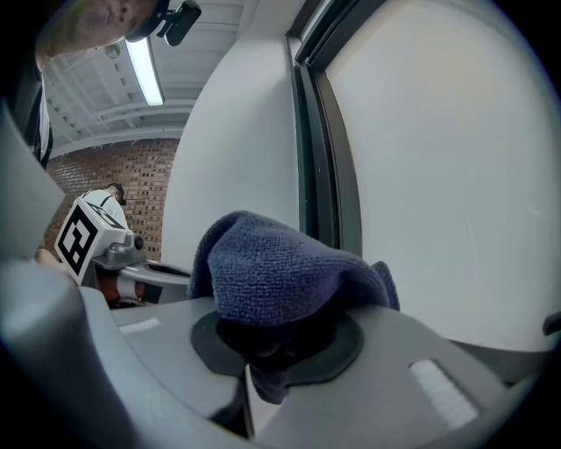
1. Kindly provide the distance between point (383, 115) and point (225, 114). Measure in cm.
35.1 cm
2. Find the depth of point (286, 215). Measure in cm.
28.5 cm
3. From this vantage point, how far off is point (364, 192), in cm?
23.1 cm
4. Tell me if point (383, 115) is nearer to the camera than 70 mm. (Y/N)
N
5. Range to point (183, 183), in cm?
21.7 cm
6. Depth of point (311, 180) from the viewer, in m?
0.261 m
